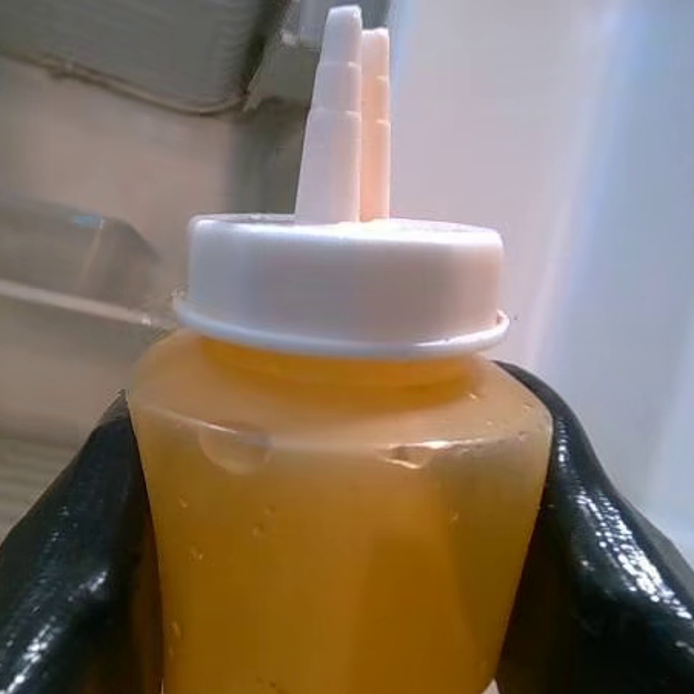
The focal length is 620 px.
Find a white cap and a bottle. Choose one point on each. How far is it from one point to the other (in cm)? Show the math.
White cap: at (317, 280), depth ≈ 5.7 cm
Bottle: at (345, 465), depth ≈ 5.5 cm
Difference across the image ≈ 1.7 cm
Depth difference = 5.7 − 5.5 = 0.2 cm
Total distance = √(difference across the image² + depth difference²) = √(1.7² + 0.2²) = 1.7 cm
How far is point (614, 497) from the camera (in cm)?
6.1
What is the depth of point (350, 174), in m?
0.063
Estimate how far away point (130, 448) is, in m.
0.066
